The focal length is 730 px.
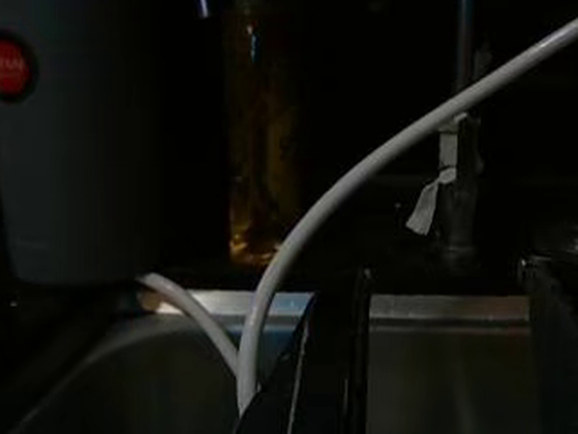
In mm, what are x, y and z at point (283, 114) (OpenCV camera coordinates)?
(-4, -79, 556)

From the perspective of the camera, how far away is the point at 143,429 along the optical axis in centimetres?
52.1

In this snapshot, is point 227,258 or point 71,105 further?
point 227,258

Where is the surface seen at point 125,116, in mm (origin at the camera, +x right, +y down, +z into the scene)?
(-113, -71, 524)

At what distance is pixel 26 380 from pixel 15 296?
0.107 metres

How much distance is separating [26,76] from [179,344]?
20.9 cm

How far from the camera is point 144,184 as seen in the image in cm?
55.1

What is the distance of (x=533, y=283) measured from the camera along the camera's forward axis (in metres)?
0.101

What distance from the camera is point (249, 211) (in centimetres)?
57.8

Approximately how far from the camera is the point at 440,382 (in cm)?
50.6

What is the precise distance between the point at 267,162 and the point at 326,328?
1.573ft

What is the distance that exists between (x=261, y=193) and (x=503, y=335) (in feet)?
0.691

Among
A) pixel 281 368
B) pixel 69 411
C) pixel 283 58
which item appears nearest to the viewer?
pixel 281 368

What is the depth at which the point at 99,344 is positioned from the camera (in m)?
0.519

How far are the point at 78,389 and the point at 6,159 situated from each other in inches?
6.66

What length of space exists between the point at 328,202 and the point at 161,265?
193mm

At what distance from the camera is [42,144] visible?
1.701 ft

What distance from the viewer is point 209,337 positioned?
53.7cm

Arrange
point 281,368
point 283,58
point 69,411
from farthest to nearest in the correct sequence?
1. point 283,58
2. point 69,411
3. point 281,368

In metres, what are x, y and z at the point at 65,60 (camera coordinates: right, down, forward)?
(-0.146, -0.104, 0.499)

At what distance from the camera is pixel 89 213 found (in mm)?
534

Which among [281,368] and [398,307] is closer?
[281,368]

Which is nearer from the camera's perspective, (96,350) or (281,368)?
(281,368)
